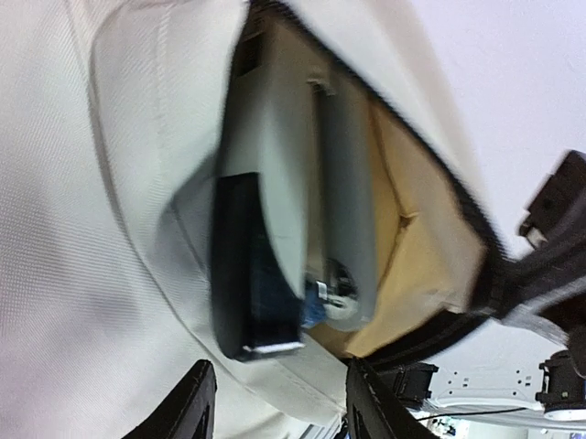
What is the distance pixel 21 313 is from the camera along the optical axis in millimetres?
71

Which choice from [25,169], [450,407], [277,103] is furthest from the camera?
[450,407]

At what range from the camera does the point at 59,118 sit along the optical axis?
0.079 metres

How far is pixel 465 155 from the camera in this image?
49.3 cm

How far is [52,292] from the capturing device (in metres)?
0.081

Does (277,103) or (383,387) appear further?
(277,103)

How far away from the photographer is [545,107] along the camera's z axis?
38.8 cm

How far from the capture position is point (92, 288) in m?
0.093

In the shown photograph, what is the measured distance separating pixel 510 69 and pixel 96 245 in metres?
0.615

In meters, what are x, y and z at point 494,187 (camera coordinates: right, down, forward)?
(0.384, -0.049, 0.482)

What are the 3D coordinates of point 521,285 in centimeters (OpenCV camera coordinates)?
(7.3, 2.2, 7.6)

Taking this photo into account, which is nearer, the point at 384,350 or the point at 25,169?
the point at 25,169

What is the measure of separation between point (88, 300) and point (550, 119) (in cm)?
63.8

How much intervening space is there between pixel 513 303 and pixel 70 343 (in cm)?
14.8

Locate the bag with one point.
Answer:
(111,183)

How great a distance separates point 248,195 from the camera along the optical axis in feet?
0.317

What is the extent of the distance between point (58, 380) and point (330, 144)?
136mm

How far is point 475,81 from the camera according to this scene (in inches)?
17.64
